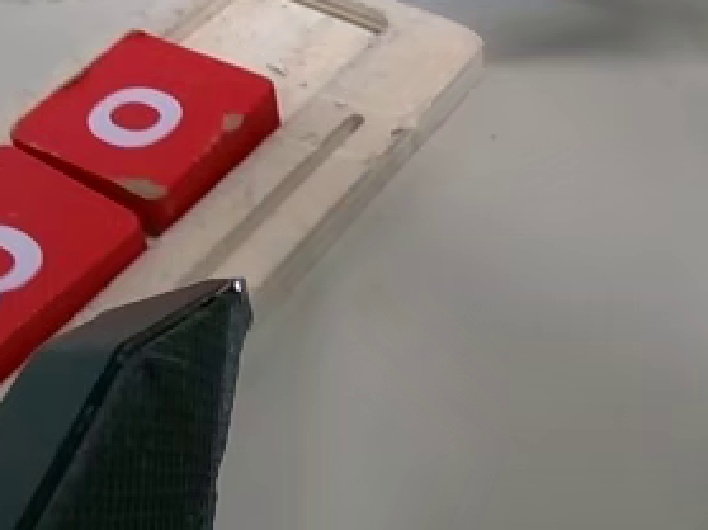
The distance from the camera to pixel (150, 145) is 16.1 cm.
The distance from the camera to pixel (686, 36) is 18.8 cm.
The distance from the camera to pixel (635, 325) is 14.3 cm.
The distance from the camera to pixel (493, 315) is 14.7 cm.
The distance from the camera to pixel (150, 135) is 16.2 cm.
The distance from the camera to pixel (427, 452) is 13.2 cm.
